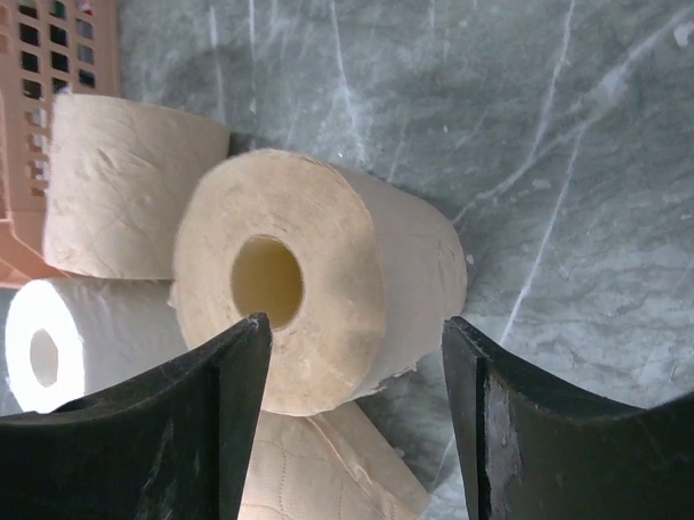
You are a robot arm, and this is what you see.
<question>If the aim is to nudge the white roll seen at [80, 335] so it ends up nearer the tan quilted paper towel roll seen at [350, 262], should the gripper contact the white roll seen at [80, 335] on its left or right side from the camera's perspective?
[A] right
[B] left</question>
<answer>B</answer>
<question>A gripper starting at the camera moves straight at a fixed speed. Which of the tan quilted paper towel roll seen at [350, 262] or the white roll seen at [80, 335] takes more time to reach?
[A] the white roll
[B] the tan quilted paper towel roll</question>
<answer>A</answer>
